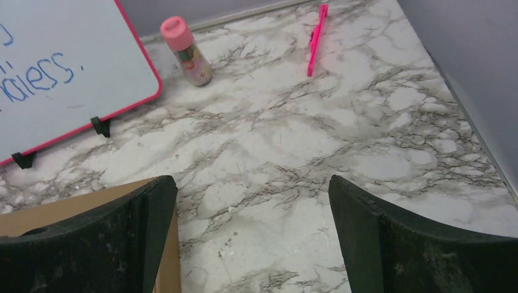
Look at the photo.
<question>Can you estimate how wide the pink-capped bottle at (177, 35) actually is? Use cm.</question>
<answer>Something like 3.8 cm.</answer>
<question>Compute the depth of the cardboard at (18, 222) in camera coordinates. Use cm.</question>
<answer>That's 36.4 cm.</answer>
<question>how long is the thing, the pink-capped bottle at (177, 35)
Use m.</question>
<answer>That's around 0.129 m.</answer>
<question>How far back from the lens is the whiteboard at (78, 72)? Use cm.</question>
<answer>It's roughly 44.0 cm from the lens.</answer>
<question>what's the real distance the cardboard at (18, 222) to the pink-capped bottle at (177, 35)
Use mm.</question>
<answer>Roughly 347 mm.</answer>
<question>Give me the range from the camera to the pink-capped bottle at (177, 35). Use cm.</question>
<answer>Maybe 39.5 cm.</answer>
